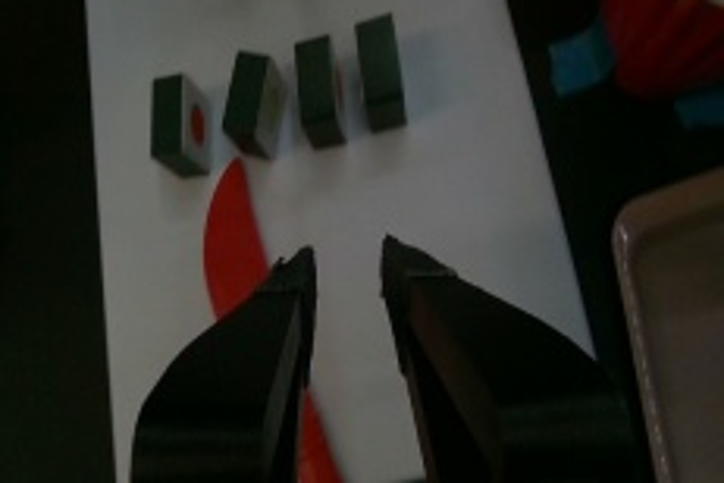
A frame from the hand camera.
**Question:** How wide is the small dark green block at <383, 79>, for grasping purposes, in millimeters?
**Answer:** My estimate is 20 mm.

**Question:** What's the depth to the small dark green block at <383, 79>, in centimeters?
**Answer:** Roughly 26.2 cm.

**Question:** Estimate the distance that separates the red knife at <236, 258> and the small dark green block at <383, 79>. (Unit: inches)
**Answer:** approx 4.6 in

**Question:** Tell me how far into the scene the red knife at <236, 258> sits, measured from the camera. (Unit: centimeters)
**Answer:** Its depth is about 29.4 cm.

